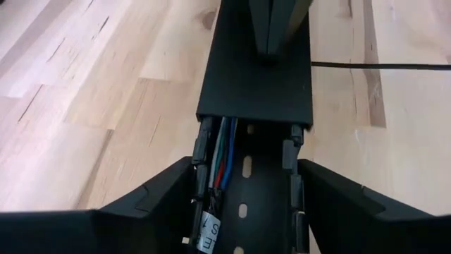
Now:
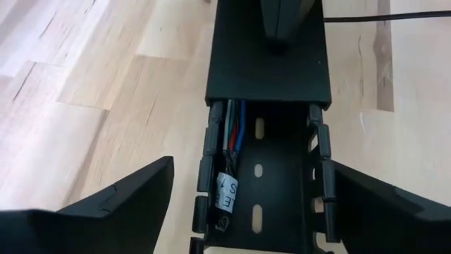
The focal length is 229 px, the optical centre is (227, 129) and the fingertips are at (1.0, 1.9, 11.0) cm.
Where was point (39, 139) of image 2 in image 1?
[43, 158]
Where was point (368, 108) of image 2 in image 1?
[362, 125]
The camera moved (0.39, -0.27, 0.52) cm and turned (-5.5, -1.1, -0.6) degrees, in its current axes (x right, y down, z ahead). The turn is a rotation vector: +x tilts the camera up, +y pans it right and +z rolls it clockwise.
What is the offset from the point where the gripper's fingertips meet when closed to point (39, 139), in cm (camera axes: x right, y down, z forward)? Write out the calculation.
Match in image 1: (43, 158)
Lens distortion: small
With the camera's turn undone = (43, 158) rotated by (5.5, 1.1, 0.6) degrees = (51, 134)
Parallax in x = 51 - 39 = 12 px
Pixels from centre = 51 - 227 = -176 px
Depth = (focal length × move right - pixels from centre × move ahead) / parallax = (229 × 0.39 - (-176) × 0.52) / 12 = (89.31 - (-91.52)) / 12 = 180.83 / 12 = 15.1 cm
Right of the camera ≈ -12.6 cm
Down from the camera ≈ 0.7 cm
From the fingertips = (right, down, depth) - fingertips = (-12.6, 0.7, 15.1) - (1.0, 1.9, 11.0) = (-13.6, -1.2, 4.1) cm
Between the fingers? no
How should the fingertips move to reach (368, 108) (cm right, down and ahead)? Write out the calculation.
Match in image 1: (362, 125)
Lens distortion: small
With the camera's turn undone = (362, 125) rotated by (5.5, 1.1, 0.6) degrees = (369, 104)
Parallax in y = 104 - 108 = -4 px, too small to triangulate
Depth by eye ≈ 13.3 cm
Right of the camera = (x - centre x) × depth / focal length = (368 - 227) × 13.3 / 229 = 8.2 cm
Down from the camera = (y - centre y) × depth / focal length = (108 - 129) × 13.3 / 229 = -1.2 cm
From the fingertips = (right, down, depth) - fingertips = (8.2, -1.2, 13.3) - (1.0, 1.9, 11.0) = (7.2, -3.1, 2.3) cm
Between the fingers? no
